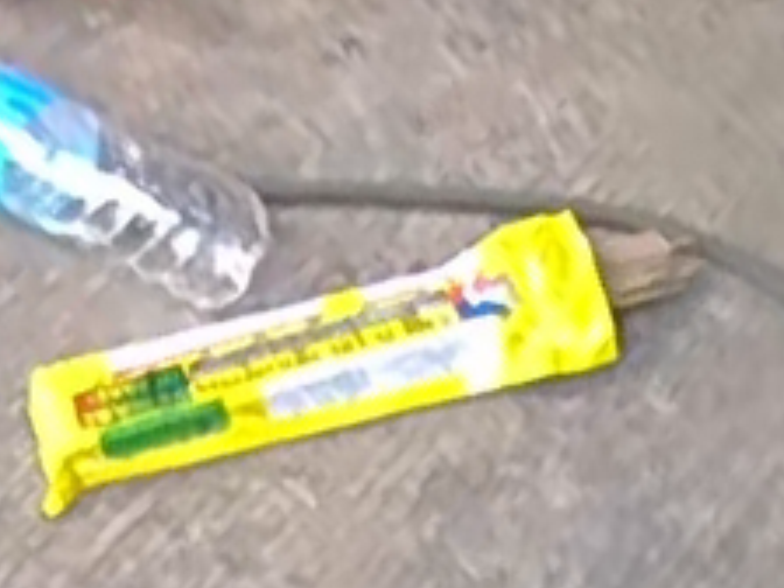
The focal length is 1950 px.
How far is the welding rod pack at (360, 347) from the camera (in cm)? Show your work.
Opposite edges: (33, 437), (691, 258)
Real size ≈ 38.3 cm
Size in pixels = √((691 - 33)² + (437 - 258)²) = 682 px
Distance = focal length · real size / size in pixels = 1950 · 38.3 / 682 = 109.5 cm
